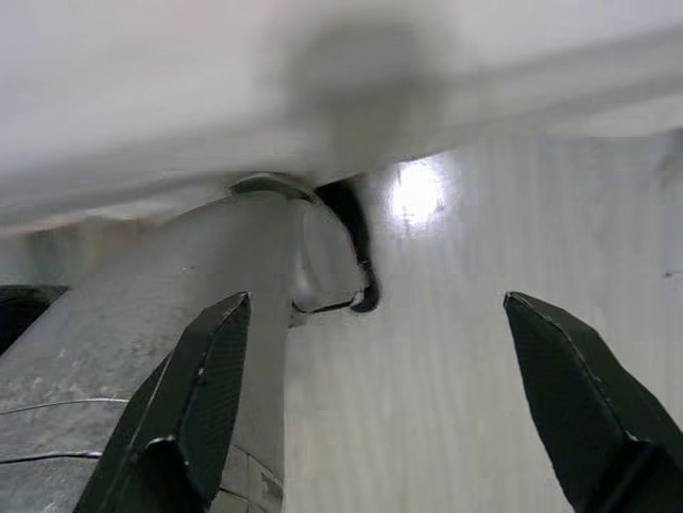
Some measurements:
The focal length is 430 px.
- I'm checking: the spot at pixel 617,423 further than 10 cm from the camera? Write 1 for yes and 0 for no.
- 0
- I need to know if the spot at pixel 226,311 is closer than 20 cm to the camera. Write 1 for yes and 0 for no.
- 1
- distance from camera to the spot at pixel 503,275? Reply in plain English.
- The distance between the lens and the spot at pixel 503,275 is 59 cm.
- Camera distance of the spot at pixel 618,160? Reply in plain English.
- The spot at pixel 618,160 is at a depth of 56 cm.
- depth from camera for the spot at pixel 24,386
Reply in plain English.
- The camera is separated from the spot at pixel 24,386 by 11 cm.
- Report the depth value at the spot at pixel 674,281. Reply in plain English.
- The estimated depth of the spot at pixel 674,281 from the camera is 58 cm.
